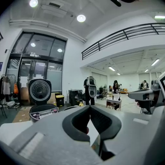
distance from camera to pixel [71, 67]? about 3.10 m
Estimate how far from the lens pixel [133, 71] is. about 3.46 m
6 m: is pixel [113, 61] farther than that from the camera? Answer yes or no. no
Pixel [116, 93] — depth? about 1.89 m
